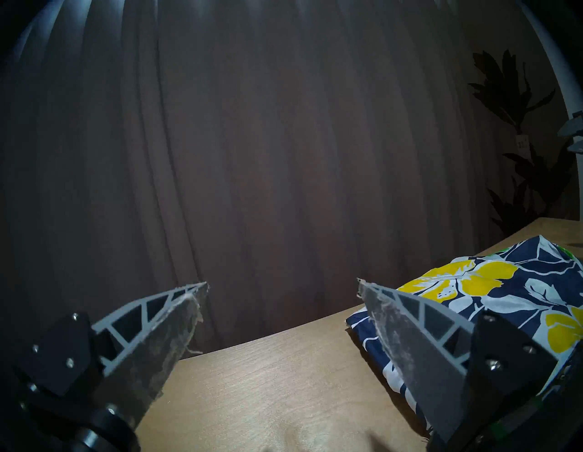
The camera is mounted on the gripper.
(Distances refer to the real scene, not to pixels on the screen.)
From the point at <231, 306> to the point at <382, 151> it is 90cm.
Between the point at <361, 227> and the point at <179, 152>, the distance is 78cm.
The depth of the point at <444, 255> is 107cm.
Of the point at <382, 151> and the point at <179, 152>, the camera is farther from the point at <382, 151>.
